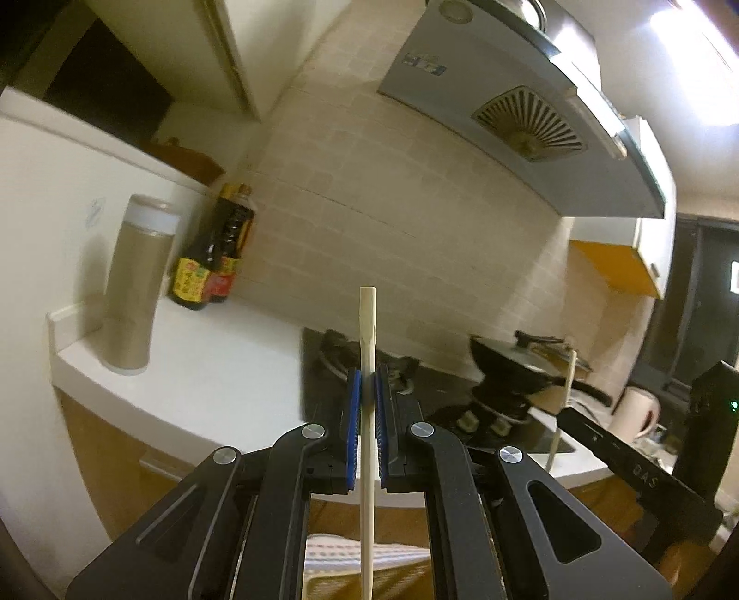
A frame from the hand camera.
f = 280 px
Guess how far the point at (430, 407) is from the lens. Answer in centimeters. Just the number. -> 55.5
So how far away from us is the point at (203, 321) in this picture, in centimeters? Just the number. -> 49.4
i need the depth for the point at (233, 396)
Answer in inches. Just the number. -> 12.9
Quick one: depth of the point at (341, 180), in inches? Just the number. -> 30.2
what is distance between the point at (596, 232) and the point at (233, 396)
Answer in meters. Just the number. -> 1.304
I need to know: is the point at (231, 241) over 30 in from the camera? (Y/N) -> N
